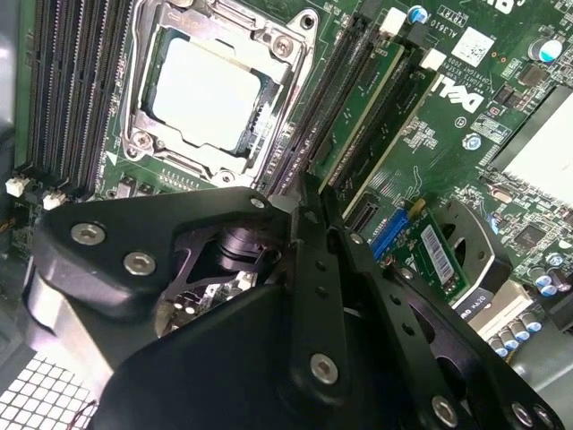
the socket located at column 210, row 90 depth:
0.160 metres
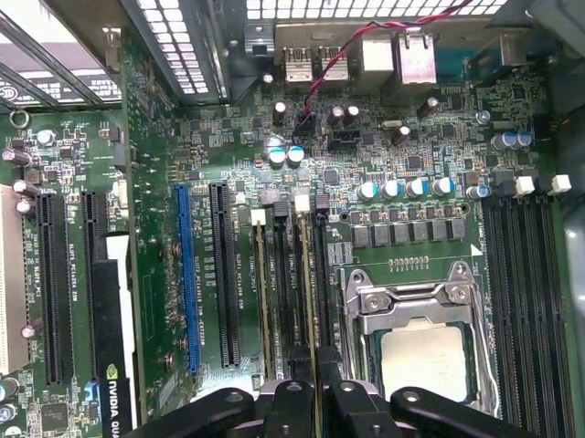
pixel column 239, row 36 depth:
0.159 metres
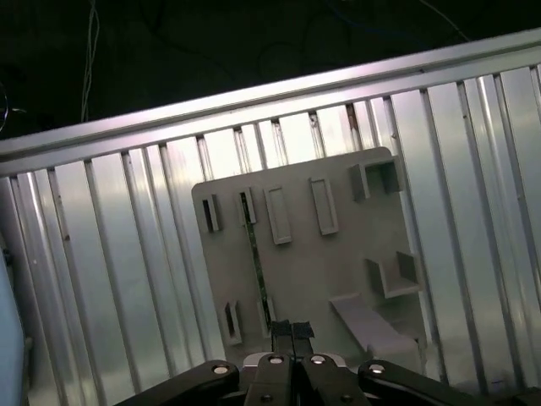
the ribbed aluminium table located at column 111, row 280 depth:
0.349 metres
